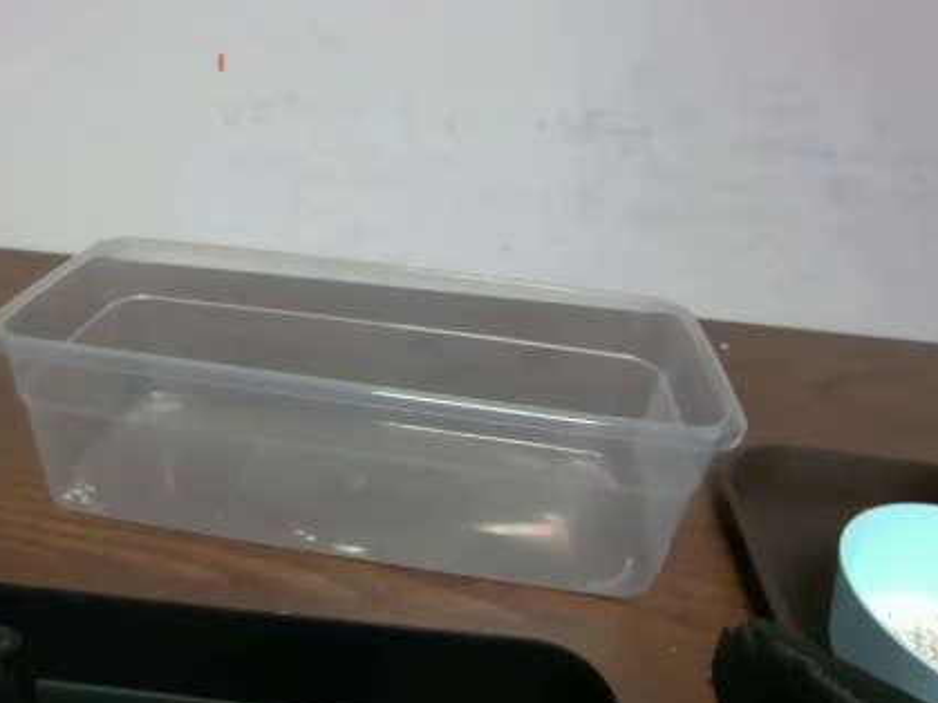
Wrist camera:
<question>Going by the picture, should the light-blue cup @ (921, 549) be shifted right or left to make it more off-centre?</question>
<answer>Right.</answer>
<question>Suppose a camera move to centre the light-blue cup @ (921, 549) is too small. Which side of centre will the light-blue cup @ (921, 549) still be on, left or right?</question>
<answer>Right.</answer>
